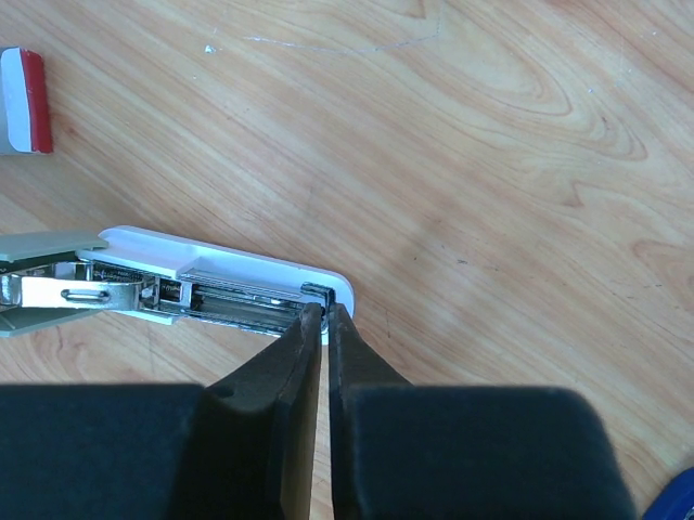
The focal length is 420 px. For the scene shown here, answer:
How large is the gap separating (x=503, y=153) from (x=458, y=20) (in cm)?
5.0

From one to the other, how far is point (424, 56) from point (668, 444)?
0.18 metres

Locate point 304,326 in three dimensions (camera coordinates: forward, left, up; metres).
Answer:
(0.117, 0.011, -0.019)

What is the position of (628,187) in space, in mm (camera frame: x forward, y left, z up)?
(154, -105, 26)

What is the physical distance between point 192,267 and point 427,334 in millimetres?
96

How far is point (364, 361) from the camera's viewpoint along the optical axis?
0.09 m

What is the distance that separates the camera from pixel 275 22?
155 mm

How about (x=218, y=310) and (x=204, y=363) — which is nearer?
(x=218, y=310)

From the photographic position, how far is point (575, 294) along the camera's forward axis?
0.16m

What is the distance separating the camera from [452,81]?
0.15m

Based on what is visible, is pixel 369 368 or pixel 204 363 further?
pixel 204 363

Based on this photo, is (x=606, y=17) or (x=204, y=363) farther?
(x=204, y=363)

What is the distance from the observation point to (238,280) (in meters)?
0.16

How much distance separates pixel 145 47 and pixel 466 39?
12.1 centimetres

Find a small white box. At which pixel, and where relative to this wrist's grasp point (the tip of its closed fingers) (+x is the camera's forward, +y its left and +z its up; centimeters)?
(24, 100), offset (1.1, 11.6, 8.0)

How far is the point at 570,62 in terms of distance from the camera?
0.486 ft

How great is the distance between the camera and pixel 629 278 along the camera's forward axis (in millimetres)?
160

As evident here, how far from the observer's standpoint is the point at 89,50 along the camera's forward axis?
0.538 feet
